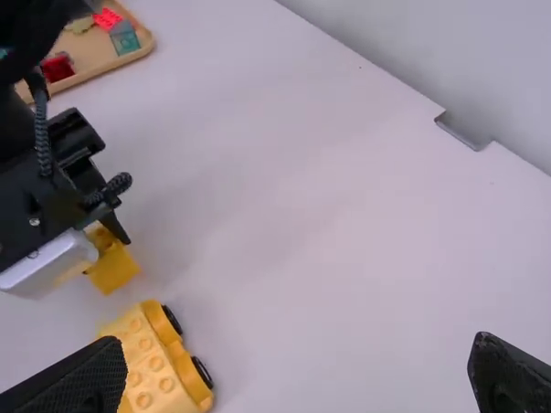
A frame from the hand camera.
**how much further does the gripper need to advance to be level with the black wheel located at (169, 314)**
5.8 in

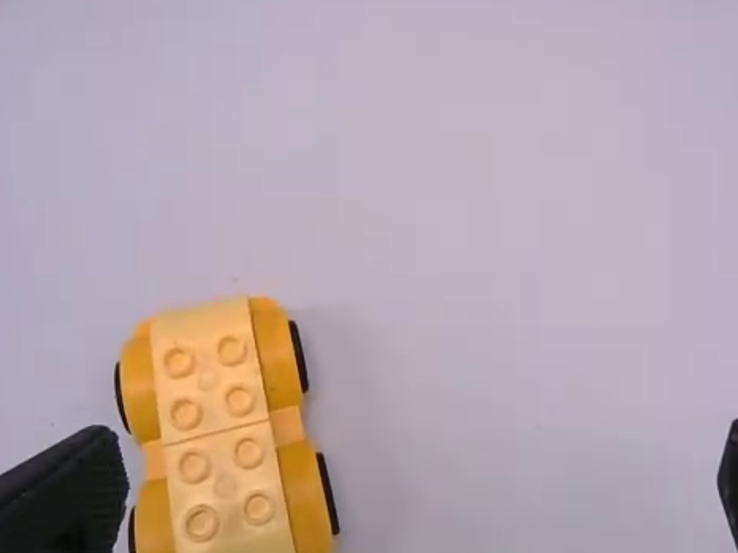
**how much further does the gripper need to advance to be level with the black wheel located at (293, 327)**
4.5 in

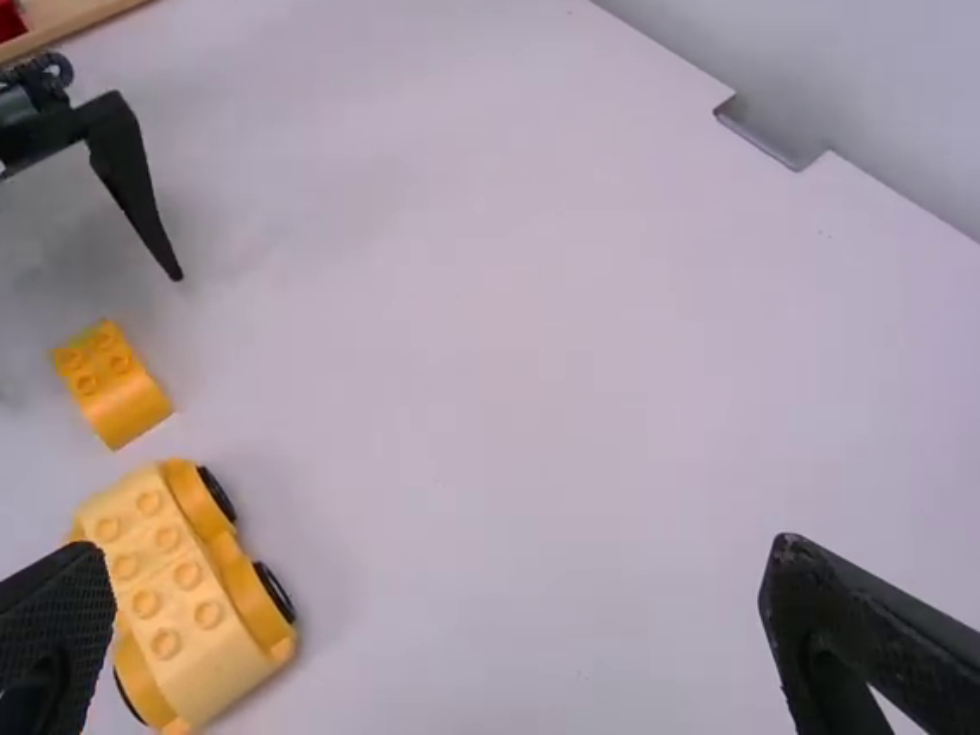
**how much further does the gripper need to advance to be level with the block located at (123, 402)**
7.2 in

